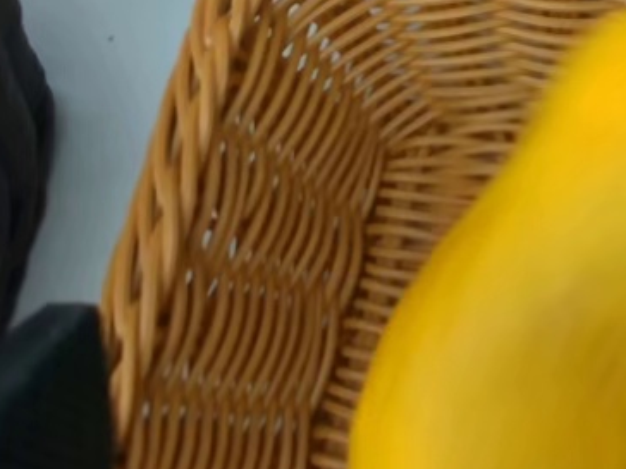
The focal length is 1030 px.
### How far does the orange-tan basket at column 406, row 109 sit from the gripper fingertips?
Approx. 22 cm

